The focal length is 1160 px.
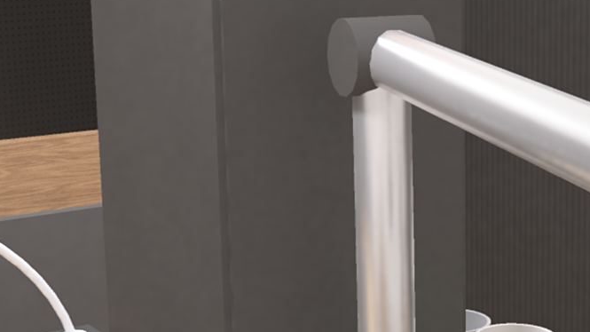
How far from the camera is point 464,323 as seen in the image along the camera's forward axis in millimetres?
1022

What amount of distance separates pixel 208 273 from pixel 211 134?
0.355 ft

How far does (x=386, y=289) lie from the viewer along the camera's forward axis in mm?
834

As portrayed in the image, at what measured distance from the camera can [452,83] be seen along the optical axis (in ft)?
2.28

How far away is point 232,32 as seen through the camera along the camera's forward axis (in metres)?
0.84

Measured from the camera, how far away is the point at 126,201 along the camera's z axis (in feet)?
3.18

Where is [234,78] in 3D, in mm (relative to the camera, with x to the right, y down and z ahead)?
(-44, -63, 842)

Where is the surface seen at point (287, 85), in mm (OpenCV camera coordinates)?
(-5, -60, 871)

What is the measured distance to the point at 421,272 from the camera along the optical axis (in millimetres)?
979

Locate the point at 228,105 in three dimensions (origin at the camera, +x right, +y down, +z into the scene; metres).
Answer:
(-0.048, -0.044, 0.841)

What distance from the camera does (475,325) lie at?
1.19 m

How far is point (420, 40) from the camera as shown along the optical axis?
77.1 centimetres

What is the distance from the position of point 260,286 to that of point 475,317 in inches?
14.88

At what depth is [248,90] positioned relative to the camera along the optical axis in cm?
85.0
